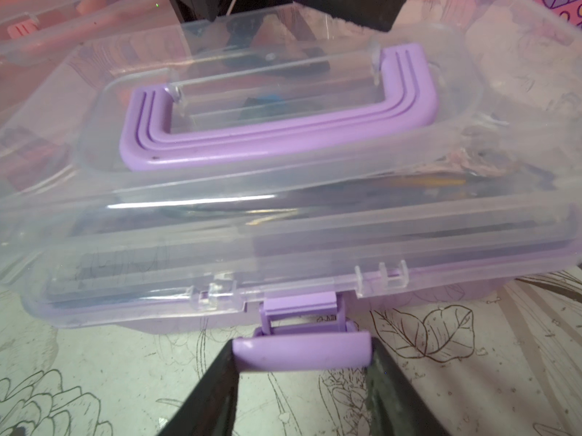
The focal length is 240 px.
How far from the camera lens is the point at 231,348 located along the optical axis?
87mm

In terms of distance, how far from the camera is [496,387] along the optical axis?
0.442 feet

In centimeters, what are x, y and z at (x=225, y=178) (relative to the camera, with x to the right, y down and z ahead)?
(-2.1, -1.2, 8.2)

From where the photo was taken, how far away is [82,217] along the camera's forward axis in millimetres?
87

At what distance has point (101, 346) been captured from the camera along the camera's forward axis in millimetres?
184

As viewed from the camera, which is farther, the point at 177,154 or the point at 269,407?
the point at 269,407

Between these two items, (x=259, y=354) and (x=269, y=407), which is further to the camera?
(x=269, y=407)

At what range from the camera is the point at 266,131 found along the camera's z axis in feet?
0.272

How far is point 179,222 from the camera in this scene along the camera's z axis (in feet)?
0.278

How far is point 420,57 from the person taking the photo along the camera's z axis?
84mm

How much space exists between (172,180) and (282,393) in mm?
134

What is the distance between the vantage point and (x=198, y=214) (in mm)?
84

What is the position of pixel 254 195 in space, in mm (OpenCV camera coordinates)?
(-12, -7, 82)

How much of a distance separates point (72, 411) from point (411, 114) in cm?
24.7

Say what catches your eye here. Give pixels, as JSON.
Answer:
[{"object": "purple latch", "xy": [299, 358]}]

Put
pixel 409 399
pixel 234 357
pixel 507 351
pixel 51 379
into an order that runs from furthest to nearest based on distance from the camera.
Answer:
pixel 51 379
pixel 507 351
pixel 234 357
pixel 409 399

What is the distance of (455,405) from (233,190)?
0.162 m

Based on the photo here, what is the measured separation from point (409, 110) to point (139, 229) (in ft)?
0.324
